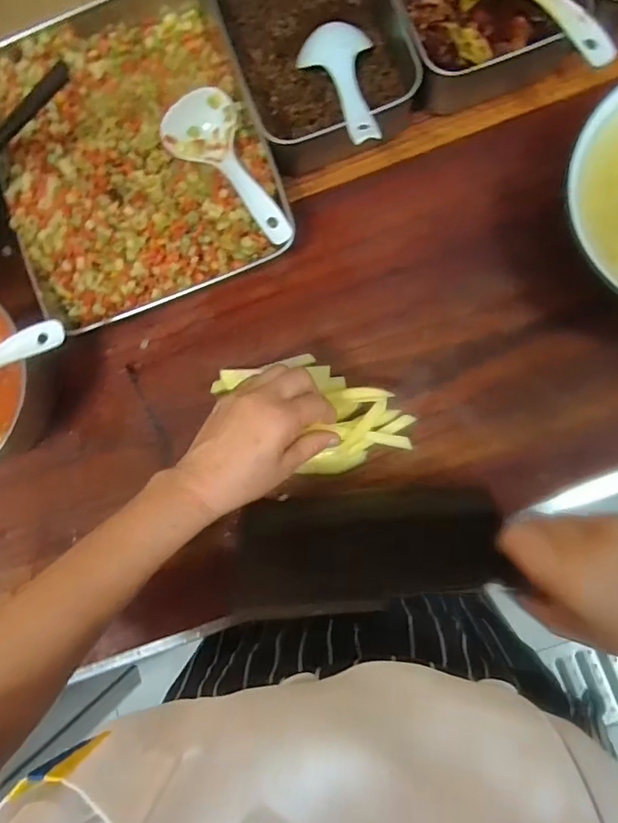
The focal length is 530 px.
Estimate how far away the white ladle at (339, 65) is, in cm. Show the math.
Edge pixels: (307, 37), (382, 137)
Physical size ≈ 10.8 cm
Size in the image = √((382 − 307)² + (137 − 37)²) = 125 px
Depth = focal length × physical size / size in the image = 530 × 10.8 / 125 = 45.8 cm
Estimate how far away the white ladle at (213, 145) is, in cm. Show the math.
Edge pixels: (163, 116), (294, 233)
Physical size ≈ 16.0 cm
Size in the image = √((294 − 163)² + (233 − 116)²) = 176 px
Depth = focal length × physical size / size in the image = 530 × 16.0 / 176 = 48.2 cm
